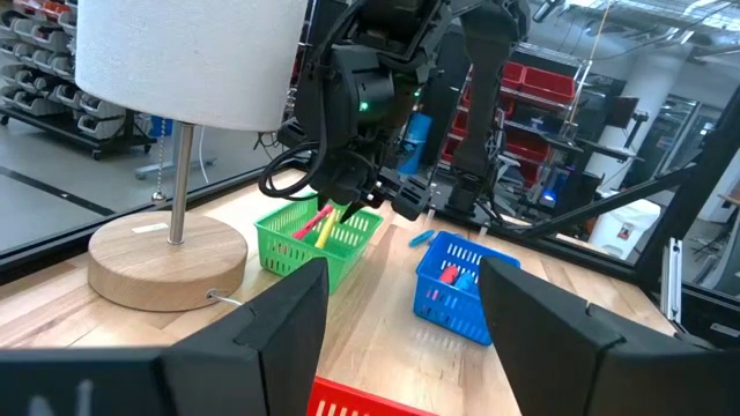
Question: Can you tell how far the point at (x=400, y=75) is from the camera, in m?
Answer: 0.336 meters from the camera.

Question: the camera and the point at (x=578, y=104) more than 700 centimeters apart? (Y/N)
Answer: N

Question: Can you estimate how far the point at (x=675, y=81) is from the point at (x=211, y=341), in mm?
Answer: approx 5057 millimeters

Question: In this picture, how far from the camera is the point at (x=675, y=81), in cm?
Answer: That's 379.3 centimeters.

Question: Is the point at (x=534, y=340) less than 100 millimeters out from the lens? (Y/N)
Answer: Y

